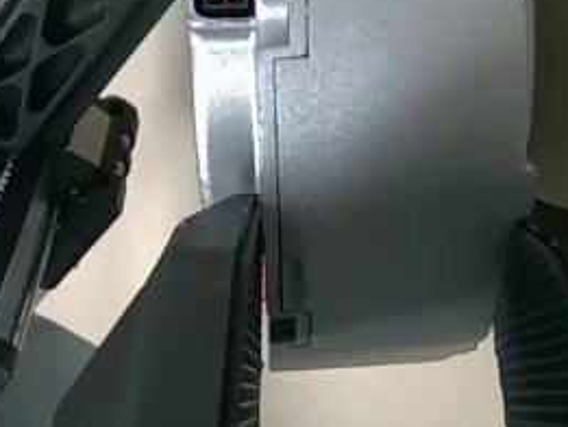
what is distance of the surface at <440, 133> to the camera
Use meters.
It's roughly 0.082m from the lens.
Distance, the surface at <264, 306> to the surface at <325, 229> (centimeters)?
About 1.1cm apart.
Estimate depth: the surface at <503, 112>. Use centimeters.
That's 8.1cm.
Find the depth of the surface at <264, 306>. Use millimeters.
Its depth is about 90mm.
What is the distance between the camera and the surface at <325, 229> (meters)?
Depth: 0.085m.
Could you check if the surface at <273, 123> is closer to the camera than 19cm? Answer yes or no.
Yes
